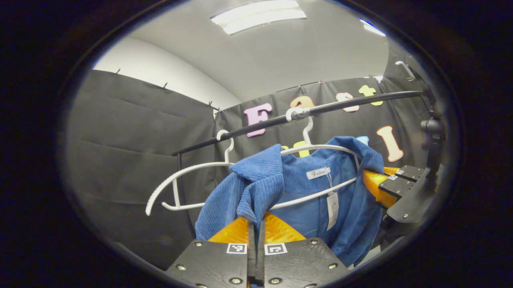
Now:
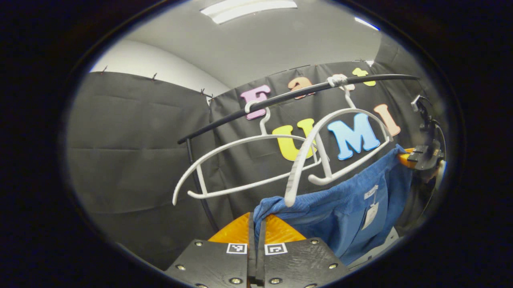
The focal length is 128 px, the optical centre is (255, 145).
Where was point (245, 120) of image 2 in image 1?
[245, 137]
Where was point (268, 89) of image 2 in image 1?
[270, 108]
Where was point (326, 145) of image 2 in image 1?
hidden
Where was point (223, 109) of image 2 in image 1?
[226, 124]
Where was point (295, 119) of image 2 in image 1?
[292, 139]
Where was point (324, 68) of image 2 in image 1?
[329, 86]
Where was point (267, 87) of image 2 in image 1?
[269, 106]
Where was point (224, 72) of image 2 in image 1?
[236, 84]
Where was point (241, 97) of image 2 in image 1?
[244, 113]
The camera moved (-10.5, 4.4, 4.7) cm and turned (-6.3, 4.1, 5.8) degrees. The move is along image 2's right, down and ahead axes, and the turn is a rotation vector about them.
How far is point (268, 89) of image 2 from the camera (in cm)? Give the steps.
In image 1: (270, 108)
Lens distortion: too large to triangulate
Depth ~ 103.5 cm
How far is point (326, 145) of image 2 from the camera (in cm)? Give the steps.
In image 1: hidden, so can't triangulate
Depth ~ 75.5 cm
